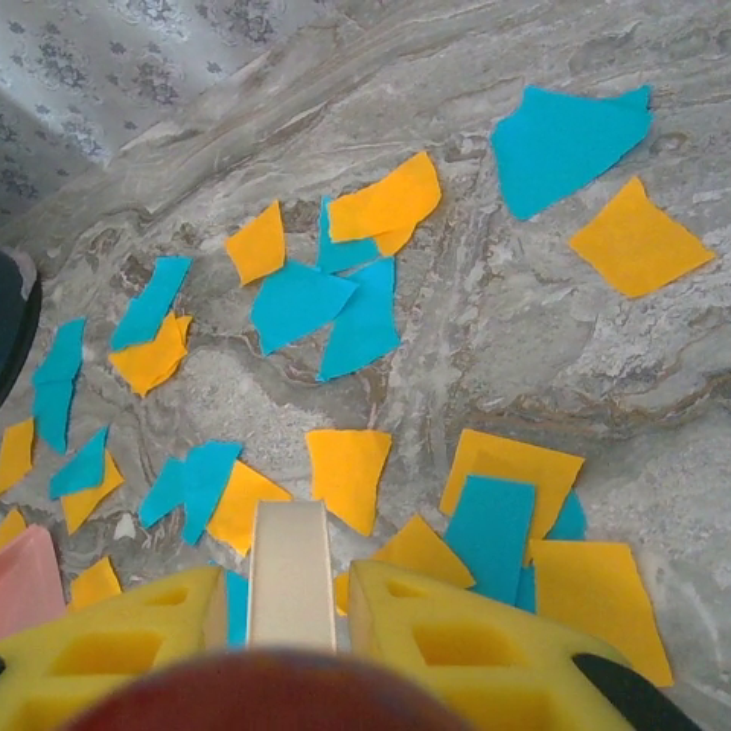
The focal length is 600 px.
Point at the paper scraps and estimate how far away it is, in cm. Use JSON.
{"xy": [347, 472], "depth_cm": 30.7}
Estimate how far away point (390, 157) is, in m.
0.381
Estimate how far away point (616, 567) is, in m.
0.218
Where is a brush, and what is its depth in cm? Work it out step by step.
Pixel: (291, 571)
Opposite edges: (250, 576), (332, 576)
Size in the image = 332 − 250 = 82 px
Physical size ≈ 1.5 cm
Distance from the camera = focal length × physical size ÷ size in the image = 600 × 1.5 ÷ 82 = 11.0 cm
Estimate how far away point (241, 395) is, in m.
0.381
